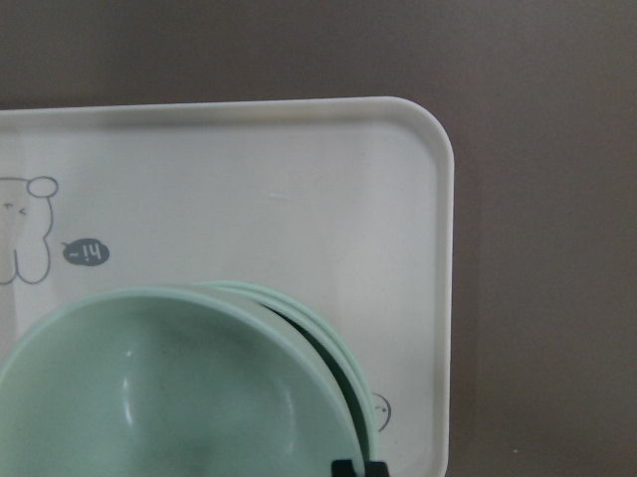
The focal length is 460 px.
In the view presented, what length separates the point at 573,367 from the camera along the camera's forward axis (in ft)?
0.80

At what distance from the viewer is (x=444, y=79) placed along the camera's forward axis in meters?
0.23

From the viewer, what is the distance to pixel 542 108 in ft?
0.76

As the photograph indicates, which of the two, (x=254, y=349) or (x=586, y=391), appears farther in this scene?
(x=586, y=391)

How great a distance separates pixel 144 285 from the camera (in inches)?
10.37

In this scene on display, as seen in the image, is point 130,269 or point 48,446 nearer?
point 48,446

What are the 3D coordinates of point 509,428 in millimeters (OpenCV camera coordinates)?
(103, 105, 250)

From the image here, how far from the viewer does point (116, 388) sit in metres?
0.20

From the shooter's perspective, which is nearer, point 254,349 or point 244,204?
point 254,349

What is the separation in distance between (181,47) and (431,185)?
0.497 feet

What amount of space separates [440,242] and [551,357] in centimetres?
8.5

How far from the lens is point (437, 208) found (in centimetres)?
24.0

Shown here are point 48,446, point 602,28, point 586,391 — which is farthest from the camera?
point 586,391

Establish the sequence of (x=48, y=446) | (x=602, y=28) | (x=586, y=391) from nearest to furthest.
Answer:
(x=48, y=446) → (x=602, y=28) → (x=586, y=391)

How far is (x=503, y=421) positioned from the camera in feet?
0.82

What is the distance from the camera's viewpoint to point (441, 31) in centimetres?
23.1

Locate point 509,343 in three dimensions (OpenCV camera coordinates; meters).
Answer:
(0.101, 0.057, 0.245)

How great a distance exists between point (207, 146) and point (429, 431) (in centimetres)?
19.8

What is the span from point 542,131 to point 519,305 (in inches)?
3.55

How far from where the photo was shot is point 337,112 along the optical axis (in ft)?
0.78

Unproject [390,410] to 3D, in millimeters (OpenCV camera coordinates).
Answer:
(39, 96, 255)

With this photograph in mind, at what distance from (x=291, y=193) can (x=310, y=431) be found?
0.390 ft

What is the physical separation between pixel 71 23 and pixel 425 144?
0.20 metres
